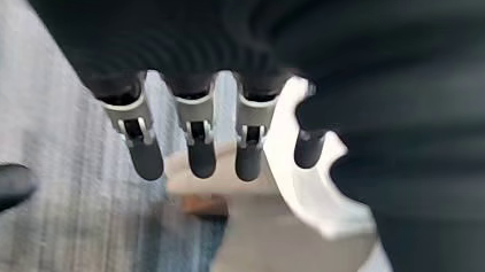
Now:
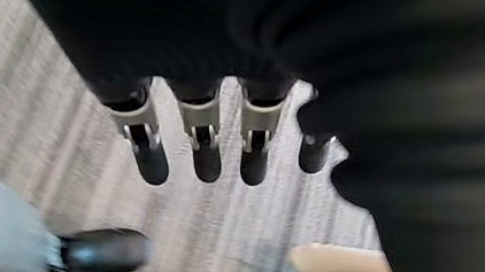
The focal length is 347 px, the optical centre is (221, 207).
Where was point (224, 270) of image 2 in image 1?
[115, 192]
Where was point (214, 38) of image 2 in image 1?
on the gripper
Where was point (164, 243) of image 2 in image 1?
[52, 176]
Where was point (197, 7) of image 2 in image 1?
on the gripper
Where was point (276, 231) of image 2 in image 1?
hidden
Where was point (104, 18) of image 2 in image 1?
on the gripper
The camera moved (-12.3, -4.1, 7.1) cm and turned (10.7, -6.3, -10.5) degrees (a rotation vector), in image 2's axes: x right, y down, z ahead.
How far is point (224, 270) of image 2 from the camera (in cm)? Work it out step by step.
Match in image 1: (115, 192)
Lens distortion: small
With the camera's turn undone = (115, 192) rotated by (-10.7, 6.3, 10.5) degrees = (154, 241)
Parallax in x = 154 - 224 = -70 px
Pixels from centre = 154 - 221 = -67 px
Depth = (focal length * move right - pixels from centre * move ahead) / parallax = (347 * (-12.3) - (-67) * 7.1) / (-70) = (-4268.1 - (-475.7)) / (-70) = -3792.4 / (-70) = 54.2 cm
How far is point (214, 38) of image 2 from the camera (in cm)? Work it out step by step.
Match in image 1: it moves with the camera, so can't triangulate
Depth by eye ~ 7.8 cm
